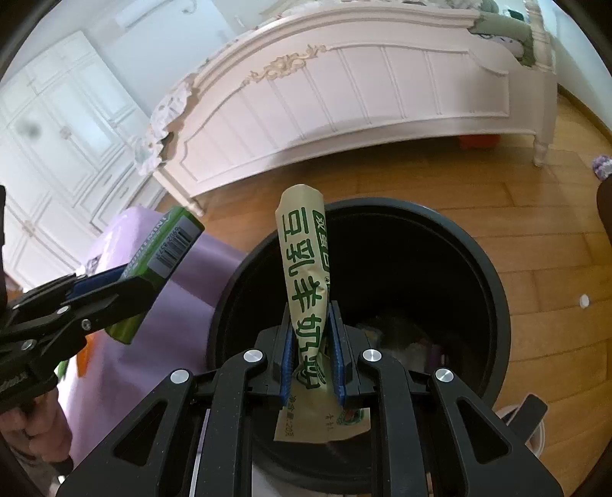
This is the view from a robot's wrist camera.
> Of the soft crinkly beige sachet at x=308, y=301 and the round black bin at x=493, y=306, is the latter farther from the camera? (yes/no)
Yes.
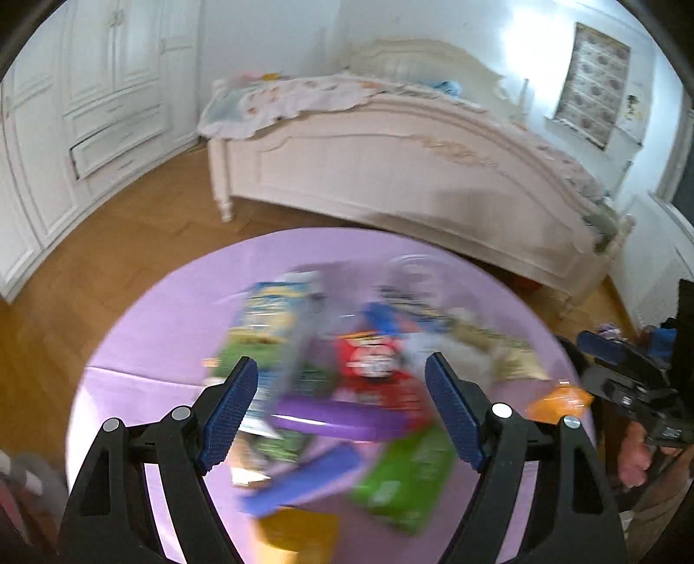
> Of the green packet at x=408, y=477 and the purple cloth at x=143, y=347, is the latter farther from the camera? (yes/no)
Yes.
